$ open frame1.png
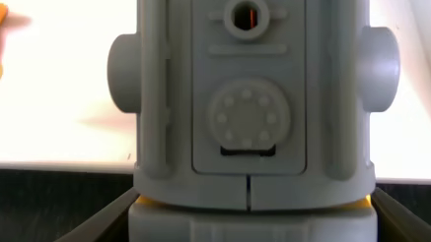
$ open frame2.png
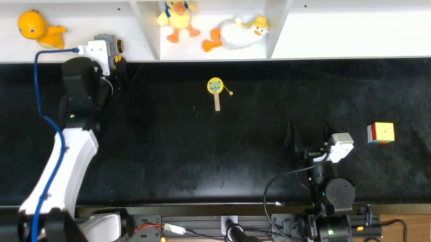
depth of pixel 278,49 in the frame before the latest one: 6.8 cm
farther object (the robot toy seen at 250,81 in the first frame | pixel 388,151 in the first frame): pixel 388,151 in the first frame
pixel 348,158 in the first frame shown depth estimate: 6.6 cm
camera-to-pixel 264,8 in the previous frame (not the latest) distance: 6.7 cm
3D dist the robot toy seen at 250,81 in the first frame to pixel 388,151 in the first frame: 12.0 cm
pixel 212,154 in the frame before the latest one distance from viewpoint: 7.1 cm
